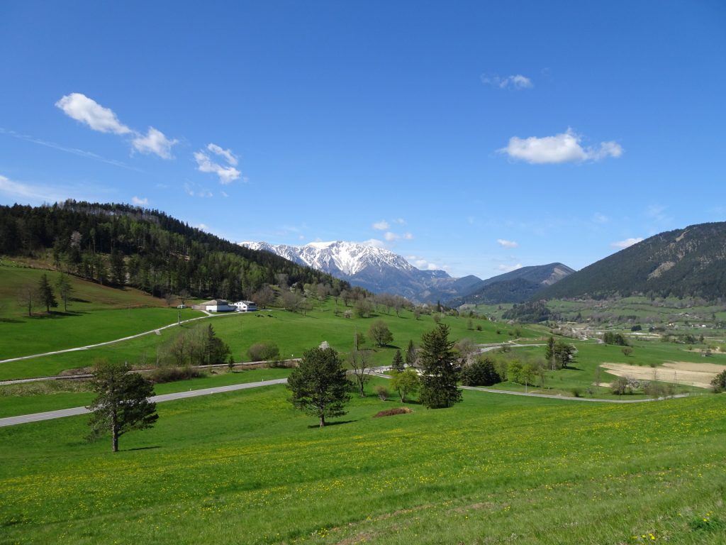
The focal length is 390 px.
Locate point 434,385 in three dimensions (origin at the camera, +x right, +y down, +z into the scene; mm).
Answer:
(11494, 18061, 62000)

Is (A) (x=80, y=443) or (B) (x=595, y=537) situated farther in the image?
(A) (x=80, y=443)

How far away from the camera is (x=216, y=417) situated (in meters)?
63.9

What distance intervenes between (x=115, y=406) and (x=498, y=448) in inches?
1728

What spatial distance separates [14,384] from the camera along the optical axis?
237 ft

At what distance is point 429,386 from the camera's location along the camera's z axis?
6234 centimetres

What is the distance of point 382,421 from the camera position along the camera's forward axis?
49.9 meters

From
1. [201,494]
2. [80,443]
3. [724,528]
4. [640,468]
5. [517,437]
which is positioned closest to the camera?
[724,528]

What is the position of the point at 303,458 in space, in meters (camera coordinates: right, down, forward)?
(-4.41, 13.66, 28.59)

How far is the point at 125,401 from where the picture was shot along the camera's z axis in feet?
155

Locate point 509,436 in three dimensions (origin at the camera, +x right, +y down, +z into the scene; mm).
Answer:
(11185, 12485, 29656)

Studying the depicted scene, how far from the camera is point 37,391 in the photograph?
7269 cm

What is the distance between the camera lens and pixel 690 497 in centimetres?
1094

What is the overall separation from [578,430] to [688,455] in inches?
447

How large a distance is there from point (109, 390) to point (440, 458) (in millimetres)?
41583

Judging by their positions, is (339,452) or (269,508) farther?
(339,452)

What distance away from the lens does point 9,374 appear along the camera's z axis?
78.2 m

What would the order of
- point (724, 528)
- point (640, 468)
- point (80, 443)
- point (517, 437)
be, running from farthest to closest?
point (80, 443) > point (517, 437) > point (640, 468) > point (724, 528)

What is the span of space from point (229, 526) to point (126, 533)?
4562mm

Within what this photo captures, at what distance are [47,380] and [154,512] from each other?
78802mm

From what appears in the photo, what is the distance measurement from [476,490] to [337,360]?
49.9 metres

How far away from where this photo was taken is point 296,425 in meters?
59.8

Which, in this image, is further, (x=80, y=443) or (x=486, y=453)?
(x=80, y=443)
